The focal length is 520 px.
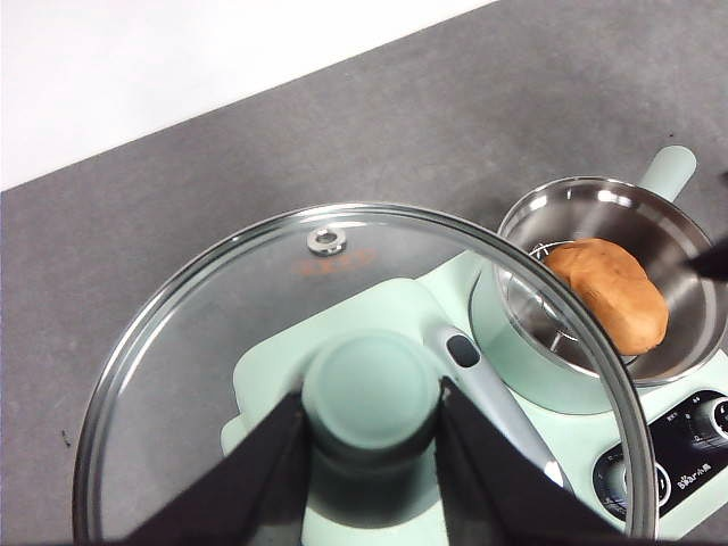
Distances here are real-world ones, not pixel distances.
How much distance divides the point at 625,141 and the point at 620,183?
0.245 meters

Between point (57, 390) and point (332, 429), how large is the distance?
17.03 inches

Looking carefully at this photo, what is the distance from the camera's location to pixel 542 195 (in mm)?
376

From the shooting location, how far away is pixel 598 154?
57.6 centimetres

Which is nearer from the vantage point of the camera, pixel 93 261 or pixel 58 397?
pixel 58 397

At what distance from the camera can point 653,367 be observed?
34.5cm

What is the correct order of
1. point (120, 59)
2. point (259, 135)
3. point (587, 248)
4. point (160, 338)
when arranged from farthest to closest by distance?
1. point (259, 135)
2. point (120, 59)
3. point (587, 248)
4. point (160, 338)

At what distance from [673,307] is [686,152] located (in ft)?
0.450

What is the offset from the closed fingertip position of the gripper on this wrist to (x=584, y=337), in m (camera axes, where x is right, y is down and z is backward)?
(0.066, -0.010, -0.040)

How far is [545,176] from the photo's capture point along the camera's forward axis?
56.0cm

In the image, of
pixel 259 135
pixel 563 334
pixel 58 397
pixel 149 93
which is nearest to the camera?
pixel 563 334

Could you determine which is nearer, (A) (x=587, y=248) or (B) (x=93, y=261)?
(A) (x=587, y=248)

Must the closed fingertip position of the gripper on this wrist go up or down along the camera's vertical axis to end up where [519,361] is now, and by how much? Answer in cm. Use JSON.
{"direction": "down", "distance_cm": 3.0}

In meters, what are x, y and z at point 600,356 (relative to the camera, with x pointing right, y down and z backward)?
(0.070, 0.026, -0.160)

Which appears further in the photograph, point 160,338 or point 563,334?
point 563,334

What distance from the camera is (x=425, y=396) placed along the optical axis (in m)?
0.105

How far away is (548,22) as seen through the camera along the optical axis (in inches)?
26.59

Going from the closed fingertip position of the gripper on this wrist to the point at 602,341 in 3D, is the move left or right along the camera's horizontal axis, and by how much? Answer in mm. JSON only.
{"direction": "right", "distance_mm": 70}

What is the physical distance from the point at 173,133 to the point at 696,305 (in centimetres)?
52.4

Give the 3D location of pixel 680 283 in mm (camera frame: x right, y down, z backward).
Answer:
(222, 7, -374)

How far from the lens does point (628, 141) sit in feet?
1.923

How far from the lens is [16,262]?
0.495 meters

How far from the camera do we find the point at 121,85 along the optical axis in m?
0.504

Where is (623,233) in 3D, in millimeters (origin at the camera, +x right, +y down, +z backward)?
(192, -30, -396)

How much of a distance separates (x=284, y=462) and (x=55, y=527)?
40.7 cm

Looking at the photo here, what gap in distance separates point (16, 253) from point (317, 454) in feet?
1.698

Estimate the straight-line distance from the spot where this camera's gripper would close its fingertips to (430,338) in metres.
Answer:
0.241
